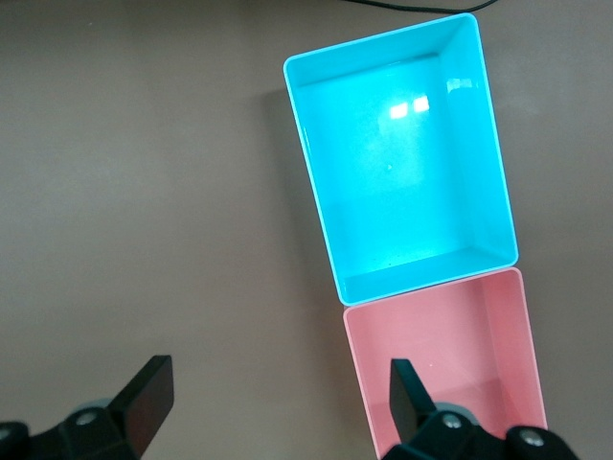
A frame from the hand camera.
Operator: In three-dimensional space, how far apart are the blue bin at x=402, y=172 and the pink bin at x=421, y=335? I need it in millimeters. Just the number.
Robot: 263
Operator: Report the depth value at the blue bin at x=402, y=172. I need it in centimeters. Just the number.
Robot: 56.6
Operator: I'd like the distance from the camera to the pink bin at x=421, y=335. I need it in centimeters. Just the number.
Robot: 59.8
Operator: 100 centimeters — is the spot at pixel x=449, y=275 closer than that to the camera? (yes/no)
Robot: yes
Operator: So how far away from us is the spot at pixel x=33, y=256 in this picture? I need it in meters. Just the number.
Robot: 0.566
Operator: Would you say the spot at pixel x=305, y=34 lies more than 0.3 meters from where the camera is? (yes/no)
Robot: yes
